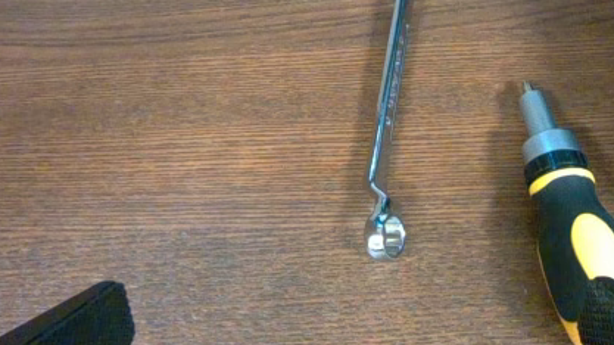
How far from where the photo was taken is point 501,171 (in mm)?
199

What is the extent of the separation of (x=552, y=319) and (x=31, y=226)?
0.726 ft

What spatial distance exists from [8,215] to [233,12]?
146 millimetres

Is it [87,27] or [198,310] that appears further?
[87,27]

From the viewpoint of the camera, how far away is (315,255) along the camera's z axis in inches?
7.80

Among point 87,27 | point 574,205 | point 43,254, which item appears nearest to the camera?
point 574,205

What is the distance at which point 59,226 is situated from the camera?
0.738 ft

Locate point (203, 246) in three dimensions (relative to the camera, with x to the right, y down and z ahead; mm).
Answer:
(-42, 31, 209)

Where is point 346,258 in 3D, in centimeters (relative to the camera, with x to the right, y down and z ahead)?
(1.7, 3.4, 19.5)

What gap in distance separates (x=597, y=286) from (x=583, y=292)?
73mm

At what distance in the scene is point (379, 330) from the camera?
0.595 feet

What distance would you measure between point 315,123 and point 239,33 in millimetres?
73

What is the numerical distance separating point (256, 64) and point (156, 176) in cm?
7.4

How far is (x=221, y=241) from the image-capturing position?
0.21 meters

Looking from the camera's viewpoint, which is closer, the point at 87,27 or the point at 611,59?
the point at 611,59

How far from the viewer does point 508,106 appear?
0.21m

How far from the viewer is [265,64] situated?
24.6cm

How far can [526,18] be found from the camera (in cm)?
23.1

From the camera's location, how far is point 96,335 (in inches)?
3.55

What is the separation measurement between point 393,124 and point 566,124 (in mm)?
78

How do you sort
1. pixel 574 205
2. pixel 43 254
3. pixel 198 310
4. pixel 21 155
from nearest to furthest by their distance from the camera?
1. pixel 574 205
2. pixel 198 310
3. pixel 43 254
4. pixel 21 155

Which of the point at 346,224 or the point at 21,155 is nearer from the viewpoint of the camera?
the point at 346,224

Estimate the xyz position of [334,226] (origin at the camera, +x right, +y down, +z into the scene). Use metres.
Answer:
(0.012, 0.022, 0.202)
